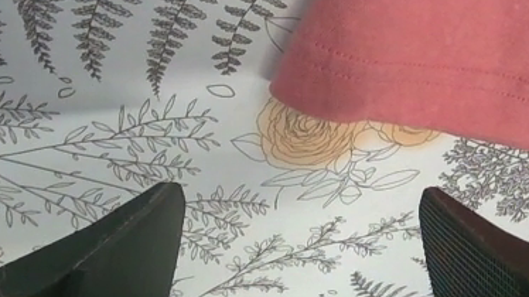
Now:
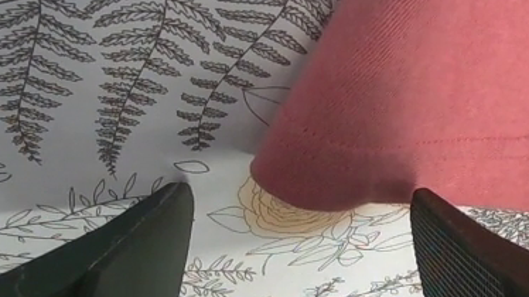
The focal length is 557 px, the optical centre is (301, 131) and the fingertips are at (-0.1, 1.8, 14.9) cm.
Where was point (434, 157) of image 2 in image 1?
[419, 80]
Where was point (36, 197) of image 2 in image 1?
[92, 114]
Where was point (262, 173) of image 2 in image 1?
[280, 88]
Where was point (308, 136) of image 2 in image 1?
[318, 49]
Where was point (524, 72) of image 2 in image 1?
[487, 10]
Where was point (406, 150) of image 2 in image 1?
[396, 70]
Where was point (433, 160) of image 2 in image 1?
[418, 82]
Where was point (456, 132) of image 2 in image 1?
[435, 58]
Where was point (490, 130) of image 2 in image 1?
[463, 61]
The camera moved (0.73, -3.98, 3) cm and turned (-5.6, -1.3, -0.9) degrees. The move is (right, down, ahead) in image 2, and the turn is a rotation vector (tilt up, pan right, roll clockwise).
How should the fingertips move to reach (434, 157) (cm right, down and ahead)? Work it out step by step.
Match in image 1: (419, 80)
Lens distortion: small
Corrected for the turn = (419, 80) rotated by (5.6, 1.3, 0.9) degrees = (435, 26)
Disparity in y = 26 - 157 = -131 px
Pixels from centre = 26 - 131 = -105 px
Depth = (focal length * move down - pixels from centre * move ahead) / disparity = (557 * (-3.98) - (-105) * 3) / (-131) = (-2216.86 - (-315)) / (-131) = -1901.86 / (-131) = 14.5 cm
Right of the camera = (x - centre x) * depth / focal length = (434 - 301) * 14.5 / 557 = 3.5 cm
Down from the camera = (y - centre y) * depth / focal length = (157 - 131) * 14.5 / 557 = 0.7 cm
Offset = (right, down, depth) - fingertips = (3.5, 0.7, 14.5) - (-0.1, 1.8, 14.9) = (3.6, -1.1, -0.4) cm
Between the fingers? maybe
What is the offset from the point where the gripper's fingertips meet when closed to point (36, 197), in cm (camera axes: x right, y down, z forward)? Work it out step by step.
Match in image 1: (92, 114)
Lens distortion: small
Corrected for the turn = (92, 114) rotated by (5.6, 1.3, 0.9) degrees = (105, 56)
Disparity in y = 56 - 197 = -141 px
Pixels from centre = 56 - 131 = -75 px
Depth = (focal length * move down - pixels from centre * move ahead) / disparity = (557 * (-3.98) - (-75) * 3) / (-141) = (-2216.86 - (-225)) / (-141) = -1991.86 / (-141) = 14.1 cm
Right of the camera = (x - centre x) * depth / focal length = (36 - 301) * 14.1 / 557 = -6.7 cm
Down from the camera = (y - centre y) * depth / focal length = (197 - 131) * 14.1 / 557 = 1.7 cm
Offset = (right, down, depth) - fingertips = (-6.7, 1.7, 14.1) - (-0.1, 1.8, 14.9) = (-6.6, -0.1, -0.8) cm
Between the fingers? no
